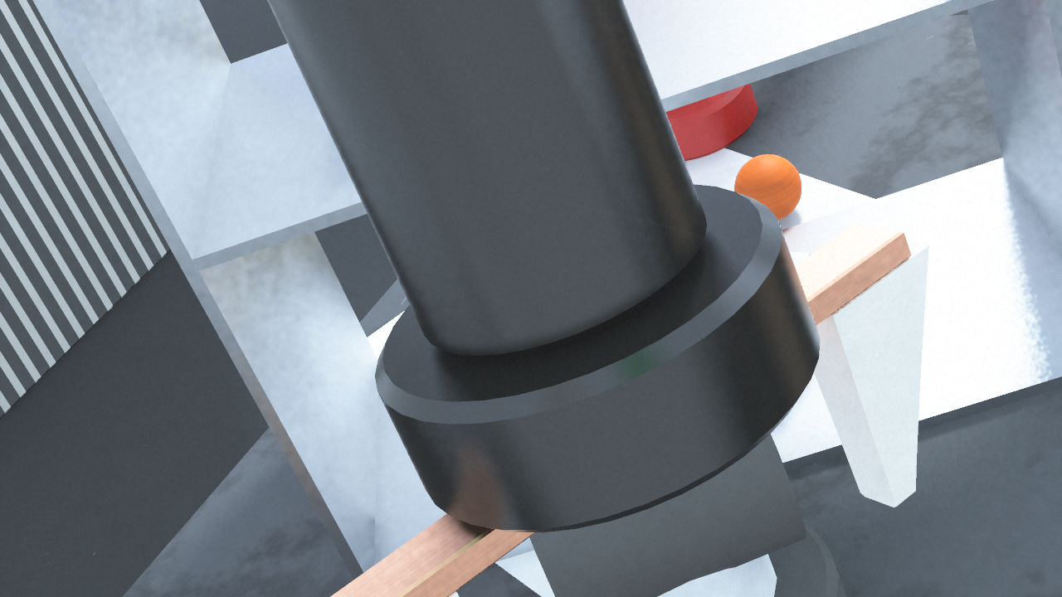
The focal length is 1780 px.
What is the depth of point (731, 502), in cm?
75.4
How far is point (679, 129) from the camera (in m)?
1.221
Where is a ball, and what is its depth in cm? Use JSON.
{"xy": [771, 183], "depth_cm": 111.3}
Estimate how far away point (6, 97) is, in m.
2.868
